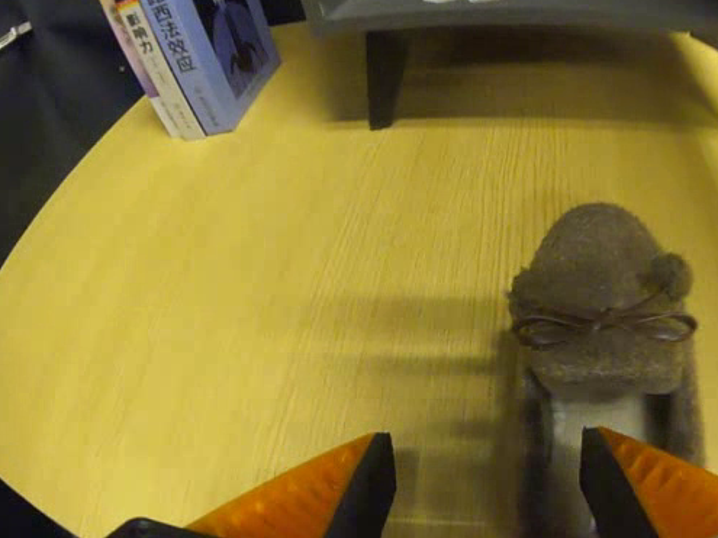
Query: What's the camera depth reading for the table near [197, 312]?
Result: 0.317 metres
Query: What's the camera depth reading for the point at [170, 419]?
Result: 0.271 metres
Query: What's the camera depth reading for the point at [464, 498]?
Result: 0.201 metres
